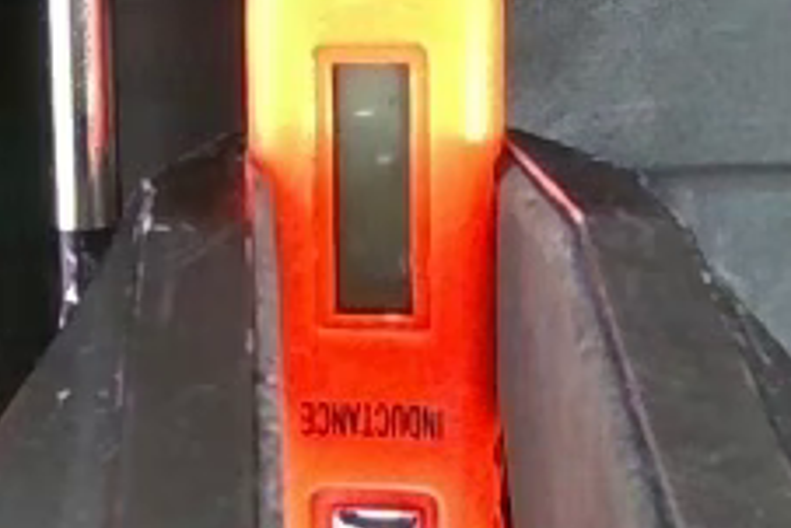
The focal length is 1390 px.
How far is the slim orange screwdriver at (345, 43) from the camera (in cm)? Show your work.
Actual span ≈ 1.7 cm
Edges: (250, 43), (502, 43)
Span in pixels = 502 - 250 = 252 px
Distance from the camera = focal length * actual span / span in pixels = 1390 * 1.7 / 252 = 9.4 cm
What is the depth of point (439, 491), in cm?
9.3
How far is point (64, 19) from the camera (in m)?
0.101
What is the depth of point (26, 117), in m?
0.106
